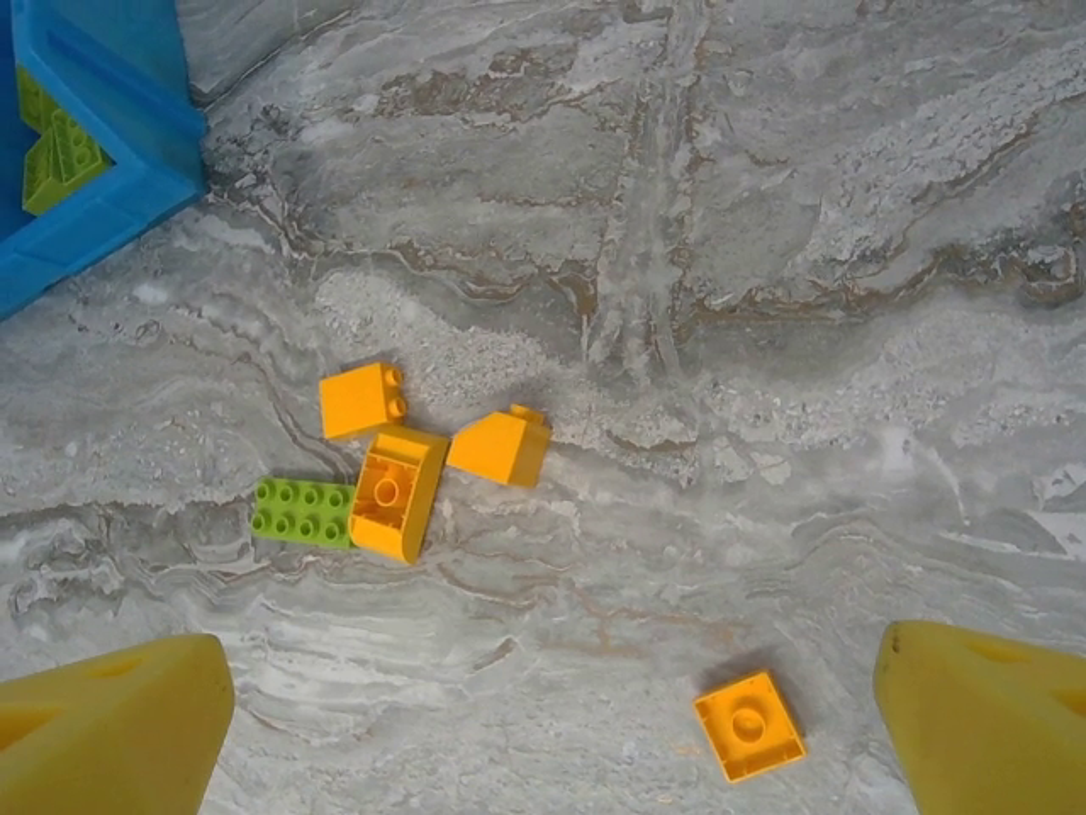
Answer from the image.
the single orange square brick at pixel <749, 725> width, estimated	3 centimetres
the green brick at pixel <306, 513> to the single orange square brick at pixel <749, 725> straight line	23 centimetres
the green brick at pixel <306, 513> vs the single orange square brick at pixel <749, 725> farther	The green brick
